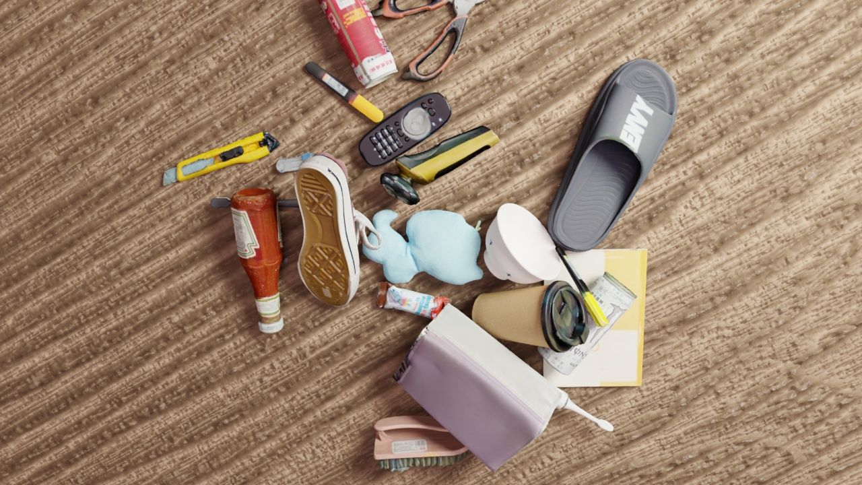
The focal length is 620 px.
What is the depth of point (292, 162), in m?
0.838
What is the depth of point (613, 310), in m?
0.823
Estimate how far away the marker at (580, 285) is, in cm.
82.3
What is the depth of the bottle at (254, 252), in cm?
85.5
